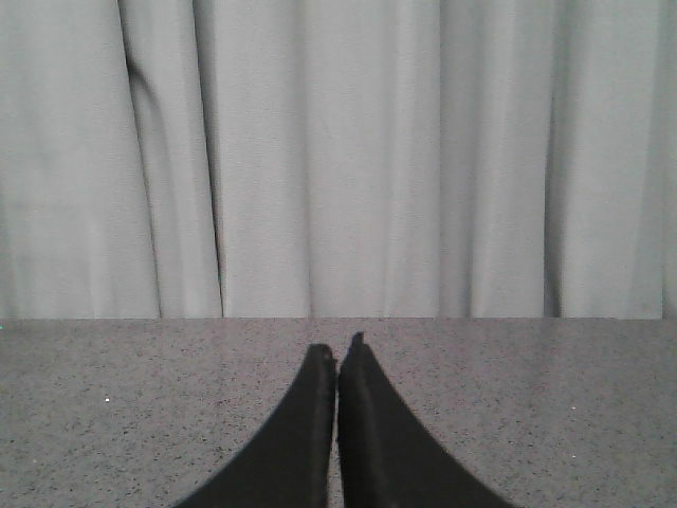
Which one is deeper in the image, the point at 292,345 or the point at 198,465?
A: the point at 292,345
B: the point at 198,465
A
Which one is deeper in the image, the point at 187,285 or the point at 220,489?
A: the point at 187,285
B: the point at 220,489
A
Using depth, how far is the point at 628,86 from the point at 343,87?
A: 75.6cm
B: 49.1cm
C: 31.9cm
C
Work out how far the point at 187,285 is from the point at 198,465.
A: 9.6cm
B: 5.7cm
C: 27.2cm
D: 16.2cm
C
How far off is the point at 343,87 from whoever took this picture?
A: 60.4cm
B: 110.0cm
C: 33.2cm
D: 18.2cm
A
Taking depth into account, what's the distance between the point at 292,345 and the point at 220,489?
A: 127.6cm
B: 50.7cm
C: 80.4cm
B
